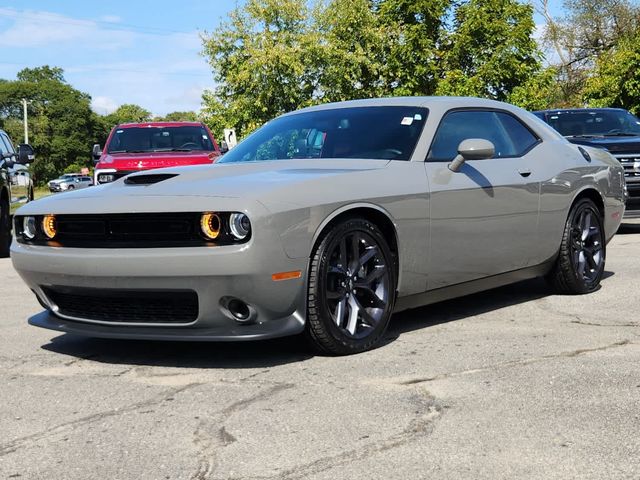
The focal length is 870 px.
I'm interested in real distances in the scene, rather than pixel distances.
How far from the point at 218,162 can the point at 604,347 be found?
105 inches

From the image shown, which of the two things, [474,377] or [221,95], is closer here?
[474,377]

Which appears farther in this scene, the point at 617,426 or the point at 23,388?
the point at 23,388

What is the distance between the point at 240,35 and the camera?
3597 centimetres

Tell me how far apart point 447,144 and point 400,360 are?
1540 mm

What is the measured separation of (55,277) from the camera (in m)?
4.39

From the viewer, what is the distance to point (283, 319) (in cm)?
416

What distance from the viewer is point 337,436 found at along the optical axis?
3.16 meters

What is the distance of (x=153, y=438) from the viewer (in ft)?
10.4

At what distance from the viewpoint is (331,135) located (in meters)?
5.34

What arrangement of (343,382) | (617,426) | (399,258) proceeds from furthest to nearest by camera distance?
(399,258) → (343,382) → (617,426)

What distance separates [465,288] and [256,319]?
166 centimetres

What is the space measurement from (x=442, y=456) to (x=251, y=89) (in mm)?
32162

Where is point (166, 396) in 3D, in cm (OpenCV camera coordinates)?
(-66, 67, 376)

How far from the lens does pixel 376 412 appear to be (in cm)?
344

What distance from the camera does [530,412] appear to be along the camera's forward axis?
3410 mm

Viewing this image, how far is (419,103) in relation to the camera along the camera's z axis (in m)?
5.40

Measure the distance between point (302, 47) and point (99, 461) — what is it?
32125mm

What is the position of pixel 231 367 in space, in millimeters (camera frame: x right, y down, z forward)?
(-433, 624, 4270)

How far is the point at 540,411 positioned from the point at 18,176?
381 inches

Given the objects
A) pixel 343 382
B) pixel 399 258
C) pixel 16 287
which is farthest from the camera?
pixel 16 287

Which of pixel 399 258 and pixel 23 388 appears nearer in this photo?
pixel 23 388

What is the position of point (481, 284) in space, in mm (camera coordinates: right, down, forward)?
(999, 275, 5395)
